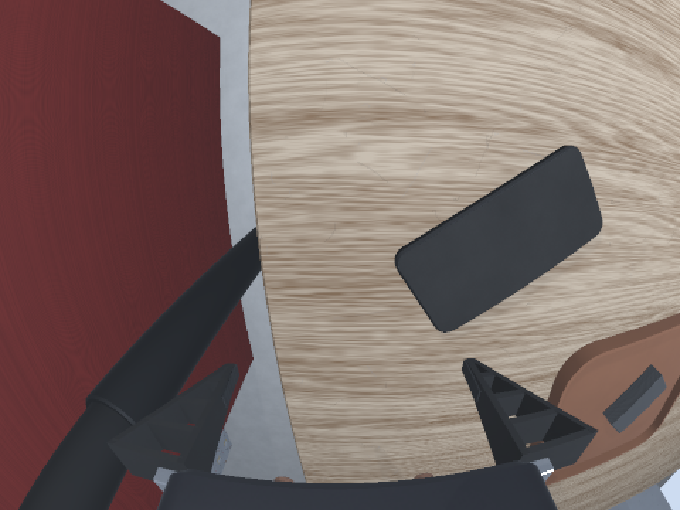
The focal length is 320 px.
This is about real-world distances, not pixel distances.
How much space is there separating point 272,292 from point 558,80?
0.762ft

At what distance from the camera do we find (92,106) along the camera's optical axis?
1.167 feet

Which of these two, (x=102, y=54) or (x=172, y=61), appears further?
(x=172, y=61)

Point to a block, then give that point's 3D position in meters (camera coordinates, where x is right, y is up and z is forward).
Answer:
(635, 398), at (0.313, -0.156, 0.207)

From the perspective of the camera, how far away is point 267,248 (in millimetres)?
194

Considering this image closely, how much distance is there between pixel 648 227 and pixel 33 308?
658 millimetres

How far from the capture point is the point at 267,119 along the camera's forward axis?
167 millimetres

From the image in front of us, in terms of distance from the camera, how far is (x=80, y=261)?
365 millimetres

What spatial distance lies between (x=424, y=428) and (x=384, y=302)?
0.138 meters

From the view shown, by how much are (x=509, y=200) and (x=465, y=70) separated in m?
0.080

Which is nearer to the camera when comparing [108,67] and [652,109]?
[652,109]

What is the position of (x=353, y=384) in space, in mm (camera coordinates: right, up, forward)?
(9, -99, 229)

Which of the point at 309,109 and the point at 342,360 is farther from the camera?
the point at 342,360

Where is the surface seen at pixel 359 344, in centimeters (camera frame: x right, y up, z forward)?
(1.3, -6.3, 21.5)

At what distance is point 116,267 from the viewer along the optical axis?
0.453 meters

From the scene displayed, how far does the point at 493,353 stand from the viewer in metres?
0.213

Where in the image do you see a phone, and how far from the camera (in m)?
[502, 240], 0.174 m

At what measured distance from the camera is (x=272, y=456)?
1.378 m

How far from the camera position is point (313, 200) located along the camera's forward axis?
0.182 meters
